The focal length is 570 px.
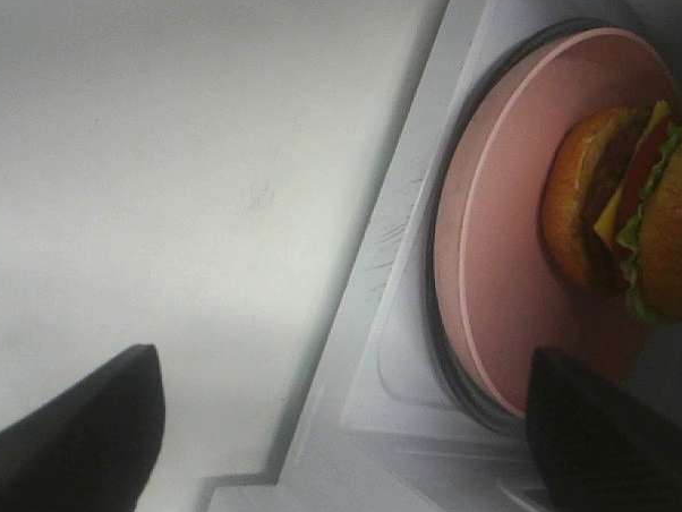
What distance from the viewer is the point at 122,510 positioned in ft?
0.333

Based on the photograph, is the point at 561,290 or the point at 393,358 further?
the point at 561,290

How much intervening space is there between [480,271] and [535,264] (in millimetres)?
43

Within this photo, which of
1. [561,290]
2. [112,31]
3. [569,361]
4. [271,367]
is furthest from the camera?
[561,290]

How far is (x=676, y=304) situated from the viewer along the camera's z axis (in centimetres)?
26.7

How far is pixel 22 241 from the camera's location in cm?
21.9

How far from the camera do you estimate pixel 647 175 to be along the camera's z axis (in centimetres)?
27.0

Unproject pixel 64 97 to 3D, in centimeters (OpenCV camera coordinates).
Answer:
(-10.6, -6.0, 21.7)

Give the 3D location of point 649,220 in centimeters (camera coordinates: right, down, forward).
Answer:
(14.3, -1.7, 26.3)

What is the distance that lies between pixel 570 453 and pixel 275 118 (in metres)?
0.208

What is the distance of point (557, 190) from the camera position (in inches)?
11.84

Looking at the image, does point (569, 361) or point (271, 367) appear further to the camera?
point (271, 367)

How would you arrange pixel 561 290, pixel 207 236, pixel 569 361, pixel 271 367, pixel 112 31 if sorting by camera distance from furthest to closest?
pixel 561 290, pixel 271 367, pixel 207 236, pixel 112 31, pixel 569 361

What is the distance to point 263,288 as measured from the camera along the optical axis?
0.285m

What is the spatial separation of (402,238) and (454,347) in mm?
58

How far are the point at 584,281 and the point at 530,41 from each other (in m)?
0.133

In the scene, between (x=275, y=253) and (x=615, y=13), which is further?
(x=615, y=13)

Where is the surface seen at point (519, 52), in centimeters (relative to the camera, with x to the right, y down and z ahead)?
(9.2, -10.4, 28.8)

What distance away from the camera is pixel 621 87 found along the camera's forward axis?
32.3cm

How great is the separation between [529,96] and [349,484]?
0.690 feet

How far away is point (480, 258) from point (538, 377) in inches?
7.35

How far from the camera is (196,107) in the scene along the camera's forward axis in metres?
0.247

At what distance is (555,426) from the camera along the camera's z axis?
0.360ft
